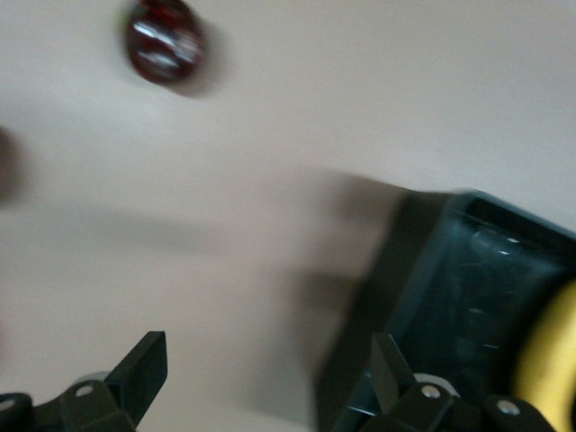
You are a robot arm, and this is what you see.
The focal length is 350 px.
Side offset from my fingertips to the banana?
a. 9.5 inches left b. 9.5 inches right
b
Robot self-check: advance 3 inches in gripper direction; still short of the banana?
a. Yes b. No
a
